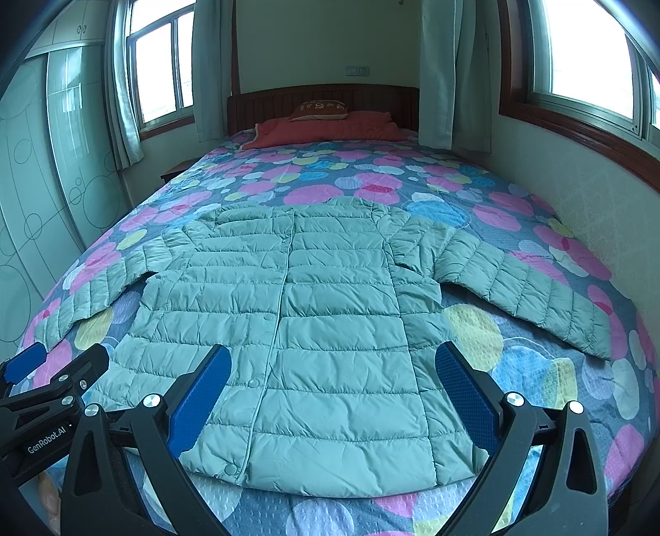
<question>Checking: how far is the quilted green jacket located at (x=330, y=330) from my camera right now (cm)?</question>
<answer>28.1 cm</answer>
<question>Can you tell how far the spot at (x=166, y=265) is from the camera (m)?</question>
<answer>0.371 m</answer>
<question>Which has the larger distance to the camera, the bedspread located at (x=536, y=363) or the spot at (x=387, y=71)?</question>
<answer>The spot at (x=387, y=71)</answer>
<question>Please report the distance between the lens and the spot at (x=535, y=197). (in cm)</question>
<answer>60.4 cm</answer>
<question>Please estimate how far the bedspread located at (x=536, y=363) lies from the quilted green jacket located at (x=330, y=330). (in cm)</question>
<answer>27.5 cm</answer>
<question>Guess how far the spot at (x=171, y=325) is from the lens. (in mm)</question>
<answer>280 mm</answer>
